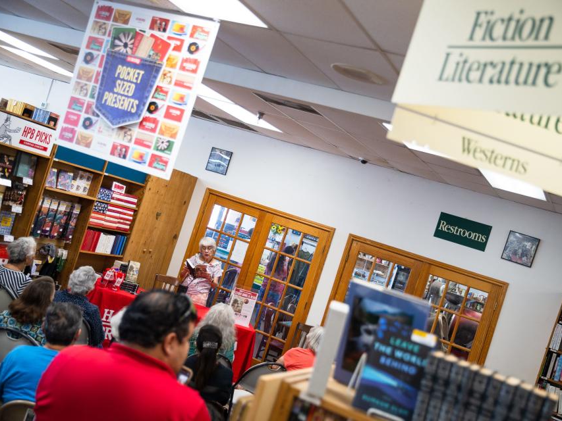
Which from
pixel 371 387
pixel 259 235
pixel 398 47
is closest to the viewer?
pixel 371 387

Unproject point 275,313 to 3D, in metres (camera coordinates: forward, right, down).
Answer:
(8.68, -0.09, 1.58)

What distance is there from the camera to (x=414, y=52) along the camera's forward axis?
1.91m

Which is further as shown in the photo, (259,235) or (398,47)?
(259,235)

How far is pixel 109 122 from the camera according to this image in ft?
12.8

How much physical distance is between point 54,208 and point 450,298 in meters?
5.33

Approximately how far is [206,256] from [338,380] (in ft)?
17.4

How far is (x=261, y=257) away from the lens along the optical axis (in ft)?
29.1

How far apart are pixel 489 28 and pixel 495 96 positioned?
0.80ft

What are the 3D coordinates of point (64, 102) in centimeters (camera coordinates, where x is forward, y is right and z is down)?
(1145, -436, -217)

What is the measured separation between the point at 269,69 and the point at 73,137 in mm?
1958

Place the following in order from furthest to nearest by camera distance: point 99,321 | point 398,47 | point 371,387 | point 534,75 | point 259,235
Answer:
point 259,235, point 99,321, point 398,47, point 371,387, point 534,75

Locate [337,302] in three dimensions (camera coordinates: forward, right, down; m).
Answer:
(2.07, 0.21, 0.34)

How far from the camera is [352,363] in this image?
2.10 m

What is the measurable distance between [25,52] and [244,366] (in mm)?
6001

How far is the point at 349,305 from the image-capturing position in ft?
6.74

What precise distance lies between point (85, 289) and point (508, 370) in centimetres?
546

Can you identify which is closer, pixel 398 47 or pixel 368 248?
pixel 398 47

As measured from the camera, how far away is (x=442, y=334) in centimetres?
775

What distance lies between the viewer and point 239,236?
29.5 feet

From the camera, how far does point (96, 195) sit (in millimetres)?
7446

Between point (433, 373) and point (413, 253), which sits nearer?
point (433, 373)

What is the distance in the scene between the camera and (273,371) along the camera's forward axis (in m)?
5.42
